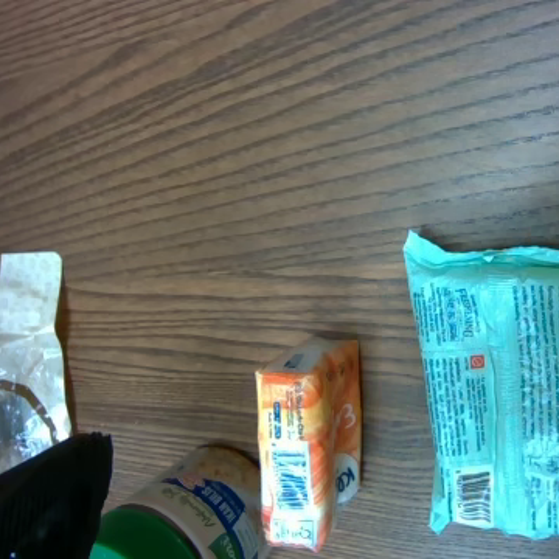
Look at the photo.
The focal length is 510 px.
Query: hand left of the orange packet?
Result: No
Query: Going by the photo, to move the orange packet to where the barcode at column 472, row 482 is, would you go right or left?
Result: Right
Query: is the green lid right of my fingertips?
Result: No
